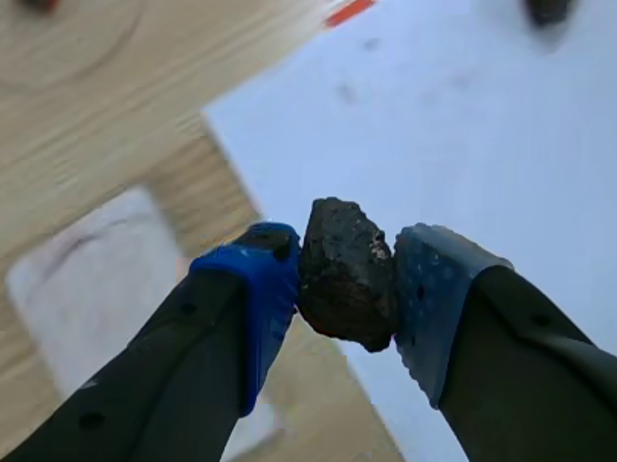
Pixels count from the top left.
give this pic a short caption robot gripper pinching a dark rock
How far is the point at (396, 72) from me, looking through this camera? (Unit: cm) About 22.3cm
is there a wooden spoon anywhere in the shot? no, no spoon here
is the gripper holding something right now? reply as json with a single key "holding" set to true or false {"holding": true}
